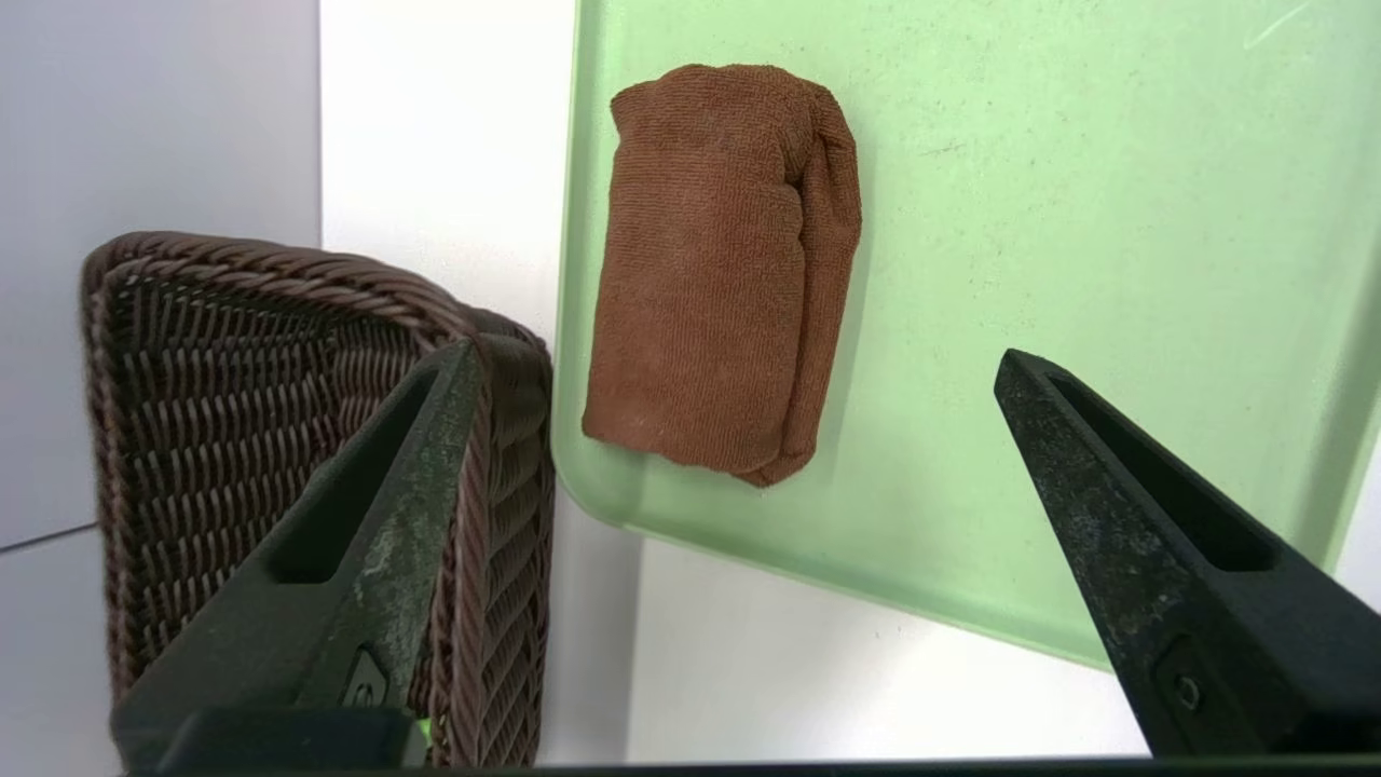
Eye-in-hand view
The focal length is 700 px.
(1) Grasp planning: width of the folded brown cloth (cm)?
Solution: About 8.1 centimetres.
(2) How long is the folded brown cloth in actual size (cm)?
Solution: About 12.6 centimetres.
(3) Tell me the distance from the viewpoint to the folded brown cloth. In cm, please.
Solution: About 21.4 centimetres.
